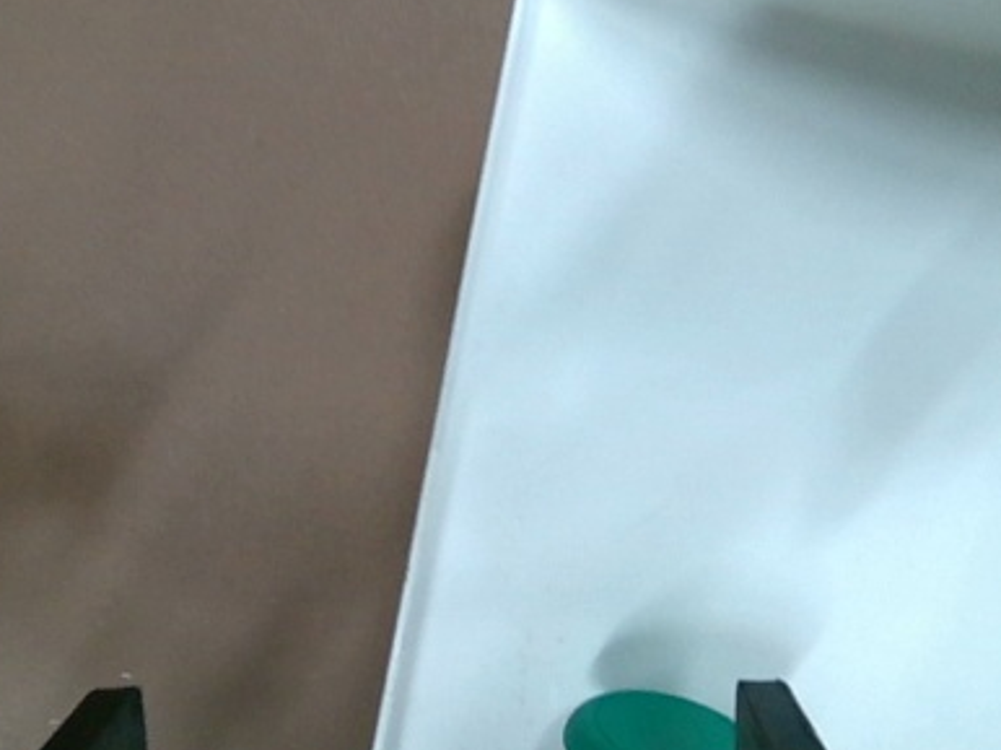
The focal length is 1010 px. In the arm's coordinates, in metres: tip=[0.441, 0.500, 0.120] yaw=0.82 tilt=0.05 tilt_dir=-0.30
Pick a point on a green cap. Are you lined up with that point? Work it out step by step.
Green cap: at (654, 743)
Where the gripper would land: (445, 621)
Gap right in the picture ≈ 0.038 m
Gap up in the picture ≈ -0.018 m
Picture right, in the arm's axes = (cos(yaw), sin(yaw)) = (cos(0.82), sin(0.82)) = (0.682, 0.731)
Picture up, in the arm's axes = (-sin(yaw), cos(yaw)) = (-0.731, 0.682)
Move = gap right × picture right + gap up × picture up = 0.038 × (0.682, 0.731) + (-0.018) × (-0.731, 0.682) = (0.039, 0.016) m
New position = tip + move = (0.441, 0.500) + (0.039, 0.016) = (0.480, 0.516) m
Distance to move = √(0.039² + 0.016²) = 0.042 m
Lined up (within 0.02 m)? 0.042 ≥ 0.02, so no
